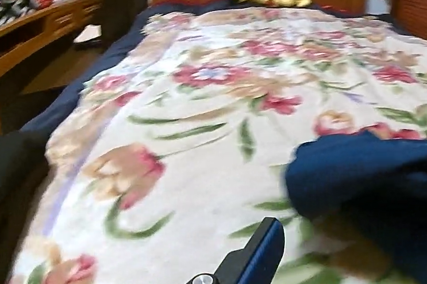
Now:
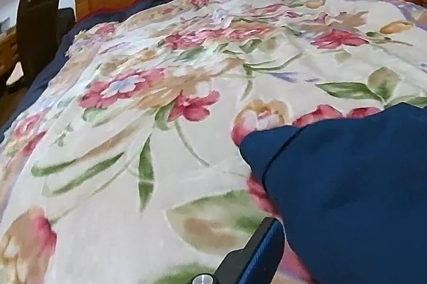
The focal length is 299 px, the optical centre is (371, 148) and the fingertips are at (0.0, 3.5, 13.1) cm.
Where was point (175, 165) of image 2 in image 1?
[273, 141]
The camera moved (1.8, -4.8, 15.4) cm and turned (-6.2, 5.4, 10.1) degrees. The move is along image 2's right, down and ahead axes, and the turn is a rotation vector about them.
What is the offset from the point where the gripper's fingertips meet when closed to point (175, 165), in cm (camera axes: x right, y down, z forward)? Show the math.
Match in image 1: (273, 141)
Lens distortion: too large to triangulate
Estimated depth ~ 28.4 cm
Right of the camera ~ -22.1 cm
Down from the camera ~ 2.0 cm
From the fingertips = (right, down, depth) - fingertips = (-22.1, 2.0, 28.4) - (0.0, 3.5, 13.1) = (-22.1, -1.5, 15.3) cm
Between the fingers? no
